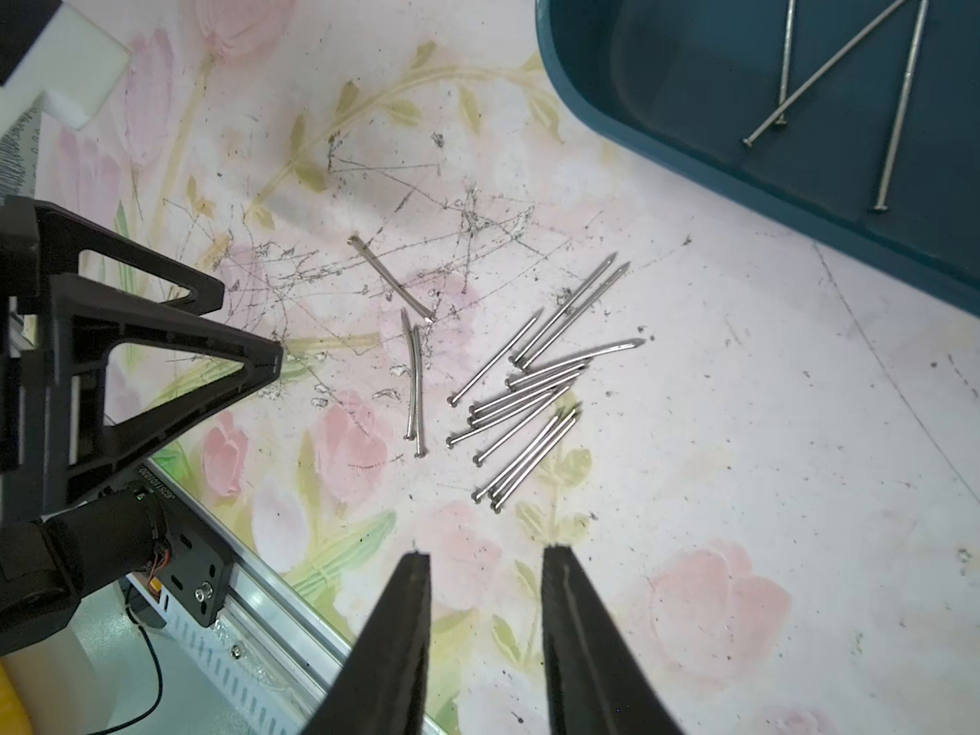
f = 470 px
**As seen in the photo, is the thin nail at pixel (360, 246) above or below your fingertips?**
The thin nail at pixel (360, 246) appears above the fingertips in the photo.

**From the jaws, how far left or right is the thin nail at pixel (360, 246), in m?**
About 0.078 metres left.

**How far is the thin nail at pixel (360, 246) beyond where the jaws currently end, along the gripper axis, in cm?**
Looks like 21.5 centimetres.

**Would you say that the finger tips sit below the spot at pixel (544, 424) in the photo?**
Yes.

